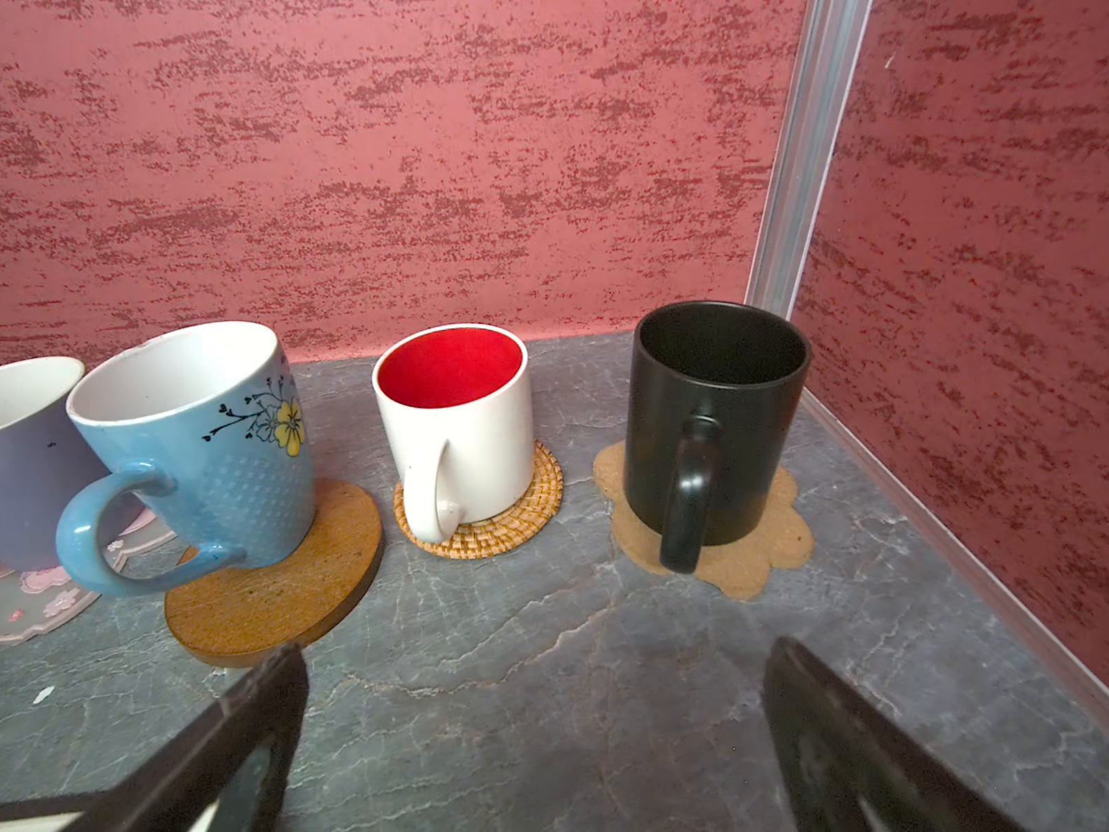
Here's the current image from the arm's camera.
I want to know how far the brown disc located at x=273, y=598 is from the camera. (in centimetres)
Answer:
23.7 cm
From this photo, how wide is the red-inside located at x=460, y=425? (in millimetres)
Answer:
76 mm
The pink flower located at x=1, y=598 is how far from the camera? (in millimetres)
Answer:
256 mm
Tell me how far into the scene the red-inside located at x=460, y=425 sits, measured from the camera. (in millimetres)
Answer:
227 mm
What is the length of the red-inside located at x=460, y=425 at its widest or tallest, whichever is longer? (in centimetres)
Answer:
11.2 cm
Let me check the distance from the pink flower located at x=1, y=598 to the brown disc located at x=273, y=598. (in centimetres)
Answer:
16.1 cm
